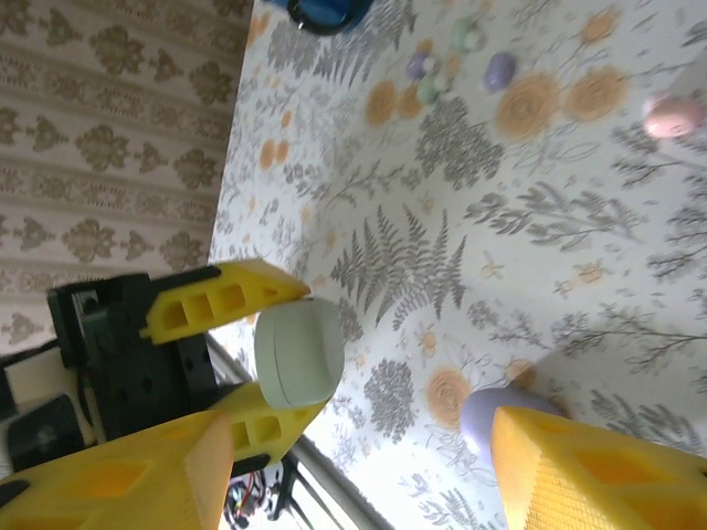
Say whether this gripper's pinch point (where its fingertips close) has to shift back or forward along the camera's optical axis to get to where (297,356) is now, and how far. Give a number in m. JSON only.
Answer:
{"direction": "forward", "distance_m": 0.061}

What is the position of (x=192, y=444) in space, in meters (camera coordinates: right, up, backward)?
(-0.028, -0.031, -0.074)

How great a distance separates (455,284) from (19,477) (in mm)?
261

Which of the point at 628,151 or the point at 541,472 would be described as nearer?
the point at 541,472

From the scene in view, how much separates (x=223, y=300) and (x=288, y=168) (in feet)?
1.151

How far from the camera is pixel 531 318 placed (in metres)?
0.251

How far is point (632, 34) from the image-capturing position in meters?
0.221

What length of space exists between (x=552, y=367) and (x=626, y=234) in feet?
0.263

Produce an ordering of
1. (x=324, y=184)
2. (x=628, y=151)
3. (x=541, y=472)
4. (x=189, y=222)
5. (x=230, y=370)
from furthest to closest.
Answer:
(x=189, y=222) > (x=230, y=370) > (x=324, y=184) > (x=628, y=151) > (x=541, y=472)

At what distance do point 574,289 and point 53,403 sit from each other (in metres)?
0.238

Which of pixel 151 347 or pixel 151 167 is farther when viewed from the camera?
pixel 151 167

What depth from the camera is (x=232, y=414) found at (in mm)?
170

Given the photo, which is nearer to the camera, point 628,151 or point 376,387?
point 628,151

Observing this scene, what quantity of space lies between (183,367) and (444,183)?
0.690ft

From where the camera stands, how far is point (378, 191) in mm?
371

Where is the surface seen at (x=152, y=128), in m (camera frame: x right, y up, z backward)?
(-0.318, 0.212, -0.667)

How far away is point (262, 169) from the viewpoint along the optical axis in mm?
557

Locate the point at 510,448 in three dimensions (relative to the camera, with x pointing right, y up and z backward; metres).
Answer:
(0.030, -0.036, -0.084)

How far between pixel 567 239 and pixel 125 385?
231 millimetres

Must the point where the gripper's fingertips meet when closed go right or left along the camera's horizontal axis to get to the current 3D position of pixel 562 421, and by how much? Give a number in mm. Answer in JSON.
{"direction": "right", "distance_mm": 38}

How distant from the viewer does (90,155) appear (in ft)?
2.056

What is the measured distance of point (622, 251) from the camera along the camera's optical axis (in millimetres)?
216

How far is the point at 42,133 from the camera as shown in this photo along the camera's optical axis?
0.589 metres

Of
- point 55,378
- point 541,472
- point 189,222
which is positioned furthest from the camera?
point 189,222

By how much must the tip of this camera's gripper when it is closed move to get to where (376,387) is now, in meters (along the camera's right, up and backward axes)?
(0.015, -0.064, -0.256)

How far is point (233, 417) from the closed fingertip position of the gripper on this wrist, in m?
0.094

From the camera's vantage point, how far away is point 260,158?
1.860 ft
